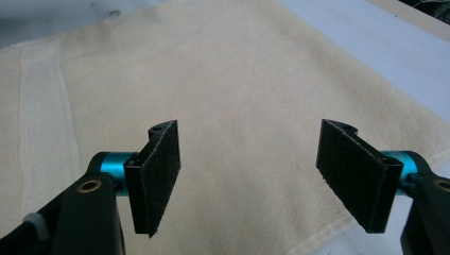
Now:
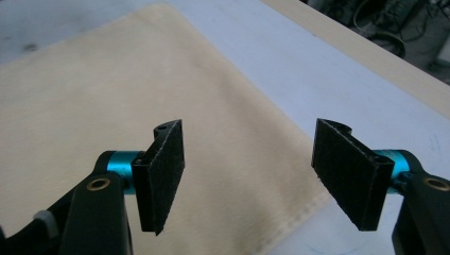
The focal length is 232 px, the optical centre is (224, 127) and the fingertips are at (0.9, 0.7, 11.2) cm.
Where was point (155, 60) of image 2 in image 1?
[240, 26]
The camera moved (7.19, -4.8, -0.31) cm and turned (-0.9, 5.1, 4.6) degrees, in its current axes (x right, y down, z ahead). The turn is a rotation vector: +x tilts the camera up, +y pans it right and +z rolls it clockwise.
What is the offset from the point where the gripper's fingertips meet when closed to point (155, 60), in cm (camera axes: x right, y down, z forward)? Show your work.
Same point in image 1: (240, 26)
Lens distortion: small
With the camera's turn undone = (240, 26) rotated by (0.9, -5.1, -4.6) degrees = (211, 22)
Disparity in x = 211 - 155 = 56 px
Pixels from centre = 211 - 224 = -13 px
Depth = (focal length * move right - pixels from centre * move ahead) / disparity = (232 * 7.19 - (-13) * (-0.31)) / 56 = (1668.08 - 4.03) / 56 = 1664.05 / 56 = 29.7 cm
Right of the camera: about -9.0 cm
Down from the camera: about -8.7 cm
From the fingertips = (right, down, depth) - fingertips = (-9.0, -8.7, 29.7) - (0.9, 0.7, 11.2) = (-9.9, -9.4, 18.5) cm
If I closed now, would that point be between the fingertips? no
